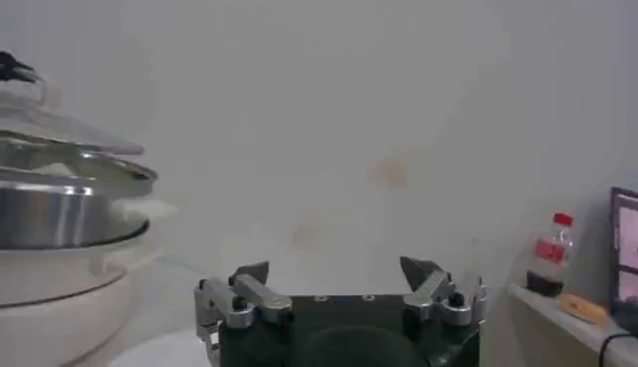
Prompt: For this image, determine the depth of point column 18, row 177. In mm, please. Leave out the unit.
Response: 291

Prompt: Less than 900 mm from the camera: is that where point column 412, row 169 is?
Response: Yes

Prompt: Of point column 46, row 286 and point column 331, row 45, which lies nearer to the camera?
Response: point column 46, row 286

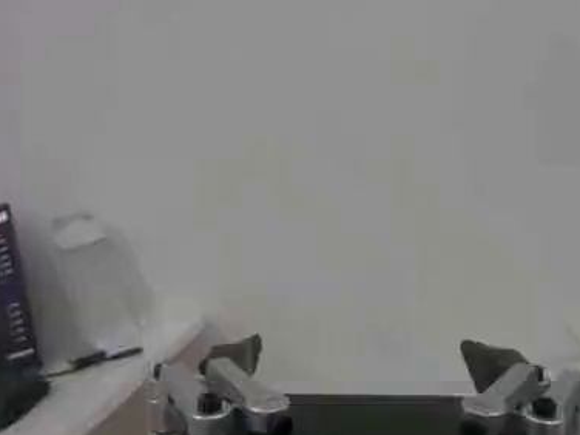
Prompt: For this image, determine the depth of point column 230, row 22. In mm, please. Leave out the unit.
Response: 700

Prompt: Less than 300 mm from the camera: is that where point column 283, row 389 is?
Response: No

